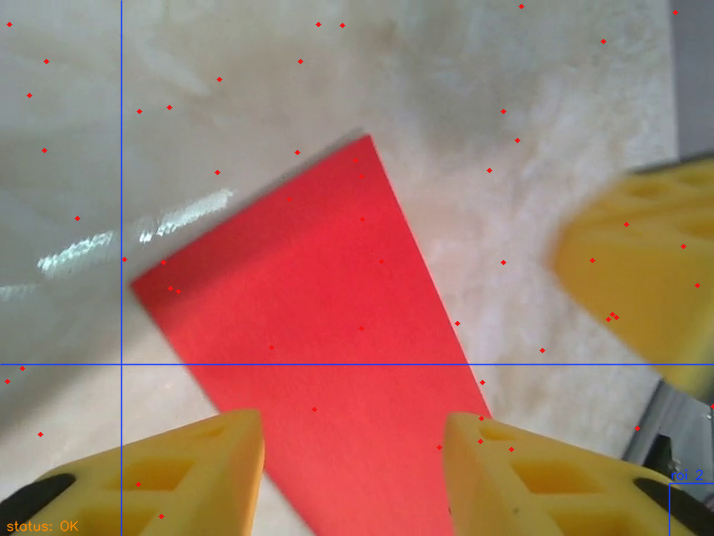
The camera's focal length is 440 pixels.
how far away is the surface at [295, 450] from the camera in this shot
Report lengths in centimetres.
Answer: Judging by eye, the surface at [295, 450] is 14.7 centimeters from the camera.
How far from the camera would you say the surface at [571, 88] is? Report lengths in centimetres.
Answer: The distance between the camera and the surface at [571, 88] comes out to 26.8 centimeters.
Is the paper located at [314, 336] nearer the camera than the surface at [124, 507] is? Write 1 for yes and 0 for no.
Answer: 0
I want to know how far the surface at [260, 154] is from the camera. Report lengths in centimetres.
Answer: In this image, the depth of the surface at [260, 154] is roughly 13.2 centimeters.
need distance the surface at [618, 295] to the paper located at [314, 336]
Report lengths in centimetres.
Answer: Straight-line distance, the surface at [618, 295] to the paper located at [314, 336]: 9.2 centimeters.
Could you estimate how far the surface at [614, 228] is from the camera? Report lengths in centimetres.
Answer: The z-distance from the camera to the surface at [614, 228] is 9.5 centimeters.
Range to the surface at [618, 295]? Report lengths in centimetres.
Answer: From the viewpoint of this photo, the surface at [618, 295] is 8.9 centimeters away.
